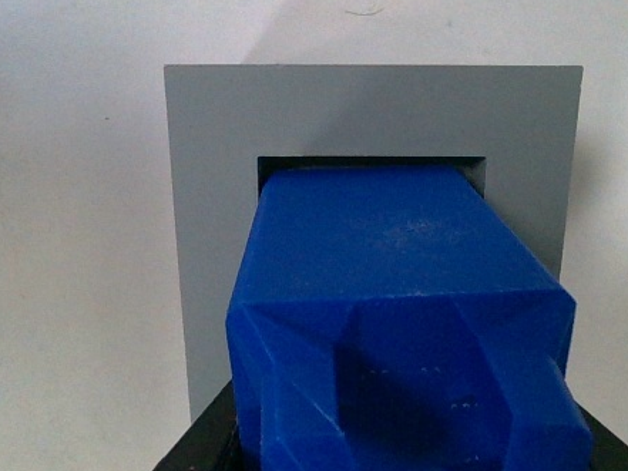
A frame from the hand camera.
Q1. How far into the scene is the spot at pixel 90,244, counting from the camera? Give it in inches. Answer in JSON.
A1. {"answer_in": 8.4}

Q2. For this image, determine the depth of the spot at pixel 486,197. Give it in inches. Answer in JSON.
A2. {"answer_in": 5.0}

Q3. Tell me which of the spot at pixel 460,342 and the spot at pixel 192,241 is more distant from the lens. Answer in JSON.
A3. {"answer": "spot at pixel 192,241"}

